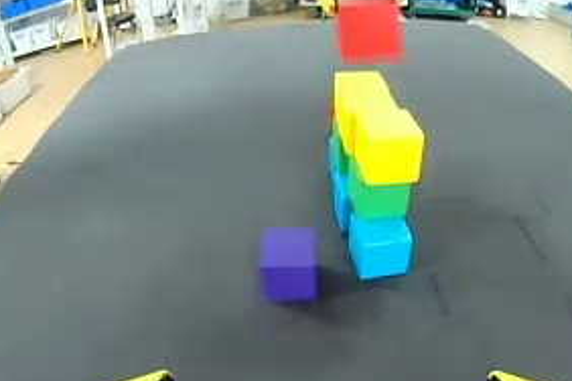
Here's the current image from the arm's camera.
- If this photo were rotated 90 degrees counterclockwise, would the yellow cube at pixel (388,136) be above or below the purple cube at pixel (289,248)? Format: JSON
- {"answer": "above"}
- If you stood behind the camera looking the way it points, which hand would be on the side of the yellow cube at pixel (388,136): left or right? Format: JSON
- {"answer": "right"}
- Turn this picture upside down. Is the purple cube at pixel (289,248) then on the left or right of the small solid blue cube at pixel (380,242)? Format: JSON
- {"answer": "right"}
